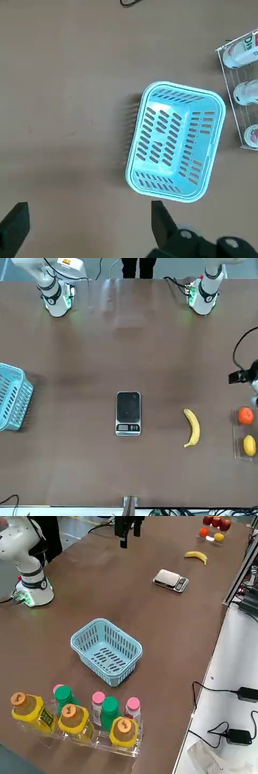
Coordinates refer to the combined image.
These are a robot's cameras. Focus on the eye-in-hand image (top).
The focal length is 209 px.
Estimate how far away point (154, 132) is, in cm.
63.6
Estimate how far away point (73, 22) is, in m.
0.611
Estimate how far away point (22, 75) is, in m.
0.621
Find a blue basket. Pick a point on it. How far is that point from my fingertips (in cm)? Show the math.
Where the fingertips would meet: at (92, 202), depth ≈ 15.6 cm
Blue basket: at (174, 141), depth ≈ 63.9 cm
Ahead = object depth - fingertip depth = 63.9 - 15.6 = 48.3 cm
Right of the fingertips ≈ 22.8 cm
Down from the fingertips ≈ -2.0 cm
Distance = √(ahead² + right² + down²) = √(48.3² + 22.8² + (-2.0)²) = 53.4 cm
